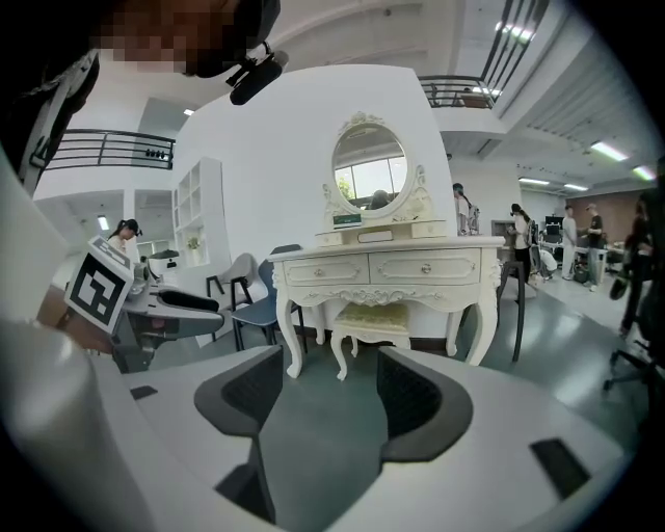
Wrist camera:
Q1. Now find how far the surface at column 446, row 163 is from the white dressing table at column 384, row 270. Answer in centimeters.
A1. 75.2

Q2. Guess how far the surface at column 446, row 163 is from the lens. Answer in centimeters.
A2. 65.3

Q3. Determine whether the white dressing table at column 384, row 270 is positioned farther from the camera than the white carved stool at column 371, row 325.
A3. no

